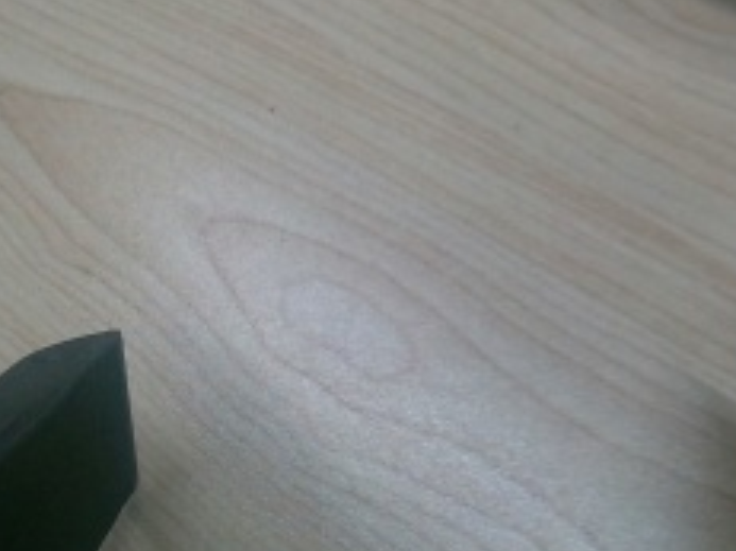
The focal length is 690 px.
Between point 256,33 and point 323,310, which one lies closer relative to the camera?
point 323,310

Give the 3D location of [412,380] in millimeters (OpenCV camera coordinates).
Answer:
(7, 16, 102)

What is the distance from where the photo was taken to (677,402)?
0.098 metres

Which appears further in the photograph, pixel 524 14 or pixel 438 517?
pixel 524 14

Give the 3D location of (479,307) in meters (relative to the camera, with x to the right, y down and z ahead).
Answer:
(0.017, 0.005, 0.107)

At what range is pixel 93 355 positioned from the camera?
79mm

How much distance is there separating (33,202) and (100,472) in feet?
0.206

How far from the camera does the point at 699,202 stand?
4.50 inches

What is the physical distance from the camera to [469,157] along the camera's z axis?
0.121 m

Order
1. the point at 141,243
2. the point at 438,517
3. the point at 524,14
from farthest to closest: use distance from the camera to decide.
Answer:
the point at 524,14
the point at 141,243
the point at 438,517

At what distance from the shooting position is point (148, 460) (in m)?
0.098

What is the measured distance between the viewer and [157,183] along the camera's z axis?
0.401 feet

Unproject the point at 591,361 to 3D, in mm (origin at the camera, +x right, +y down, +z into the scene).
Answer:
(33, 13, 102)

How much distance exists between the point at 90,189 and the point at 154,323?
30mm

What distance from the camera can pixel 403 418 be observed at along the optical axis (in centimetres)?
9.9

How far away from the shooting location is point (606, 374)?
0.101 metres

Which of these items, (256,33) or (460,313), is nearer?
(460,313)

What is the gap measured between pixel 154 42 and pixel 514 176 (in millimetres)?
76

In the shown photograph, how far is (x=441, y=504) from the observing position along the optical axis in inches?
3.67

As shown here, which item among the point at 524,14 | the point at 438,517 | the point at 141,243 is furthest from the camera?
the point at 524,14

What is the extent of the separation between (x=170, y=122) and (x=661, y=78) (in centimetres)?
9.0

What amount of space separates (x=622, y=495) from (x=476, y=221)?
0.158ft
